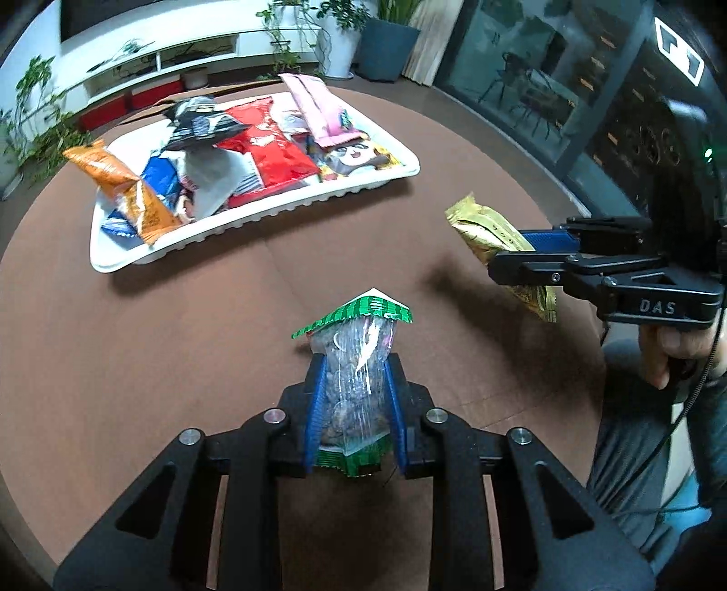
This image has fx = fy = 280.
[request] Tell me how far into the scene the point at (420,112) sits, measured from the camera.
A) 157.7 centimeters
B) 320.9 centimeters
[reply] A
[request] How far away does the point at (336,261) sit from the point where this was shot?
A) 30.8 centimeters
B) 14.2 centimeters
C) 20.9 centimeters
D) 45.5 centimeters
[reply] C
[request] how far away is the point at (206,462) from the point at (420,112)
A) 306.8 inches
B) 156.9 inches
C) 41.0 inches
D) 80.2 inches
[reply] D
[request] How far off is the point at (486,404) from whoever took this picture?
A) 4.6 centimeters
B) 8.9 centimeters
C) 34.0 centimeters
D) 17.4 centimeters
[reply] D
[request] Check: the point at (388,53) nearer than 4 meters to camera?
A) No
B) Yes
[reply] B
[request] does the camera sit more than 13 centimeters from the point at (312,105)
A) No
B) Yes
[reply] B
